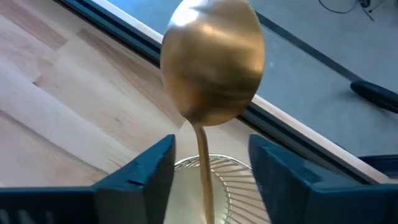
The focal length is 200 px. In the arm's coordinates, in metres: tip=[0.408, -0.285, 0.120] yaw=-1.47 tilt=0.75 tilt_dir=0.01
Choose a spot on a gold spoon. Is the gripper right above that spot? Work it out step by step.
Gold spoon: at (211, 62)
Going straight down, the gripper lands at: (199, 170)
Gap right in the image ≈ -0.009 m (measured in the arm's xy plane; from this camera angle, the point appears right of the landing spot)
Gap up in the image ≈ 0.025 m
Image right, in the arm's axes = (cos(yaw), sin(yaw)) = (cos(-1.47), sin(-1.47)) = (0.101, -0.995)
Image up, in the arm's axes = (-sin(yaw), cos(yaw)) = (0.995, 0.101)
Move = gap right × image right + gap up × image up = -0.009 × (0.101, -0.995) + 0.025 × (0.995, 0.101) = (0.024, 0.011) m
Goal = tip + move = (0.408, -0.285) + (0.024, 0.011) = (0.432, -0.274) m
Distance to move = √(0.024² + 0.011²) = 0.026 m
Lined up (within 0.02 m)? 0.026 ≥ 0.02, so no
